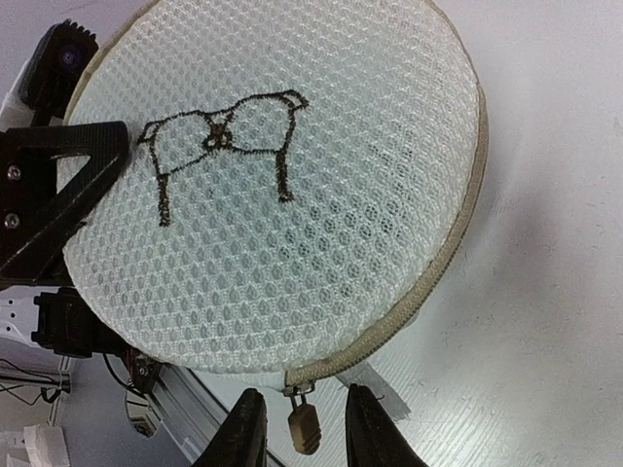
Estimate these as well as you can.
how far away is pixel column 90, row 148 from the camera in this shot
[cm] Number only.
9.7
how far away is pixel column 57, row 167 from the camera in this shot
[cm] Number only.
11.1
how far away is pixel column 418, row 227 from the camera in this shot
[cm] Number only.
7.7
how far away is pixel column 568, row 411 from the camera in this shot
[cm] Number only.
17.1
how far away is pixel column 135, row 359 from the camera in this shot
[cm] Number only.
41.3
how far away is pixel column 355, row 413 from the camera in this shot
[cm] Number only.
8.0
